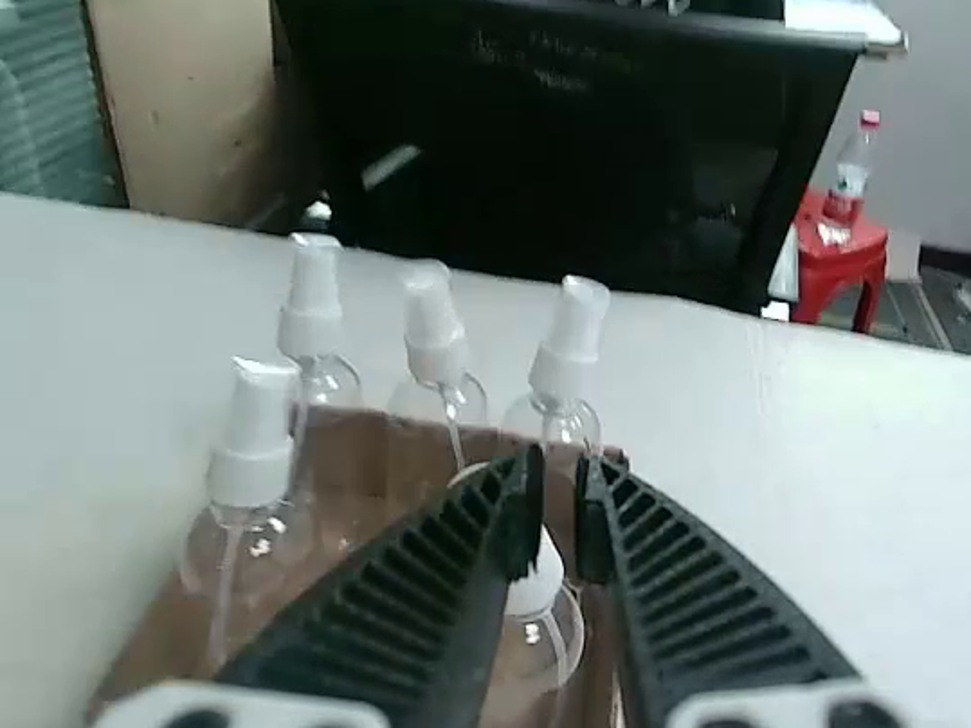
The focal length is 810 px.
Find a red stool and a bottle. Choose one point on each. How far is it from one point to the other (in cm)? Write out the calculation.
Red stool: pixel (831, 267), depth ≈ 125.7 cm
Bottle: pixel (854, 161), depth ≈ 123.2 cm
Offset in the image plane ≈ 16.1 cm
Depth offset = 125.7 − 123.2 = 2.5 cm
Total distance = √(offset in the image plane² + depth offset²) = √(16.1² + 2.5²) = 16.3 cm
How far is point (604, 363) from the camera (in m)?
0.499
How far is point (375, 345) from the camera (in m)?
0.490
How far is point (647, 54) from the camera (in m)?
0.582
